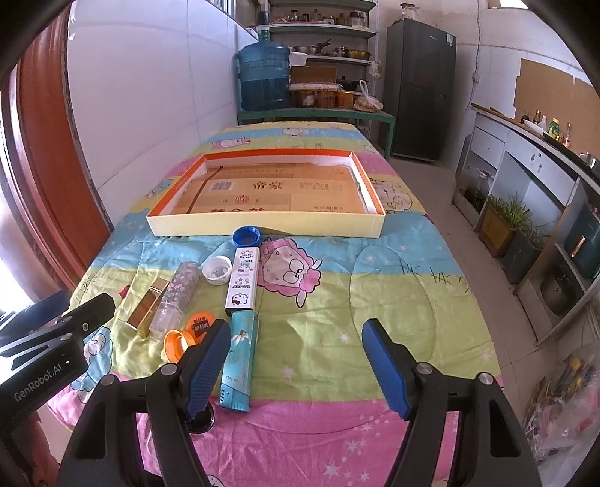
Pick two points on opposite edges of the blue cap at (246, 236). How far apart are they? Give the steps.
True size ≈ 3.2 cm
Endpoints: (232, 236), (260, 236)
Apparent size = 260 − 232 = 28 px
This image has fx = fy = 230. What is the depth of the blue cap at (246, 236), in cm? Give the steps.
Depth = focal length × true size / apparent size = 230 × 3.2 / 28 = 26.3 cm
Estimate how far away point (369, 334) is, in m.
0.102
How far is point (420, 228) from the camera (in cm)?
28.3
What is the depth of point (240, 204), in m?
0.314
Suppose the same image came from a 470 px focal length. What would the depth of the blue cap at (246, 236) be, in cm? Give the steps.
Depth = focal length × true size / apparent size = 470 × 3.2 / 28 = 53.7 cm
